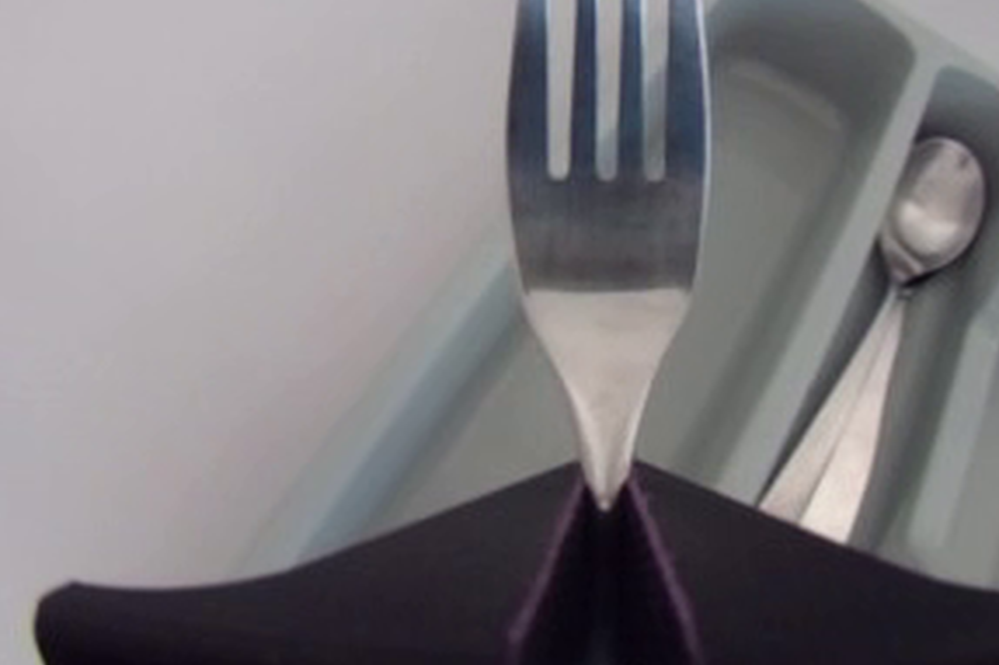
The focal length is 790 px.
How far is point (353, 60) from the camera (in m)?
0.29
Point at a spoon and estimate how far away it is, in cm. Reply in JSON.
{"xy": [938, 207], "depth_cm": 28.9}
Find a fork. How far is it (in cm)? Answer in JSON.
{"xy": [603, 221], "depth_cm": 9.7}
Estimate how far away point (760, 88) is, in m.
0.33
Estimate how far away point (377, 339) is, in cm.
23.7
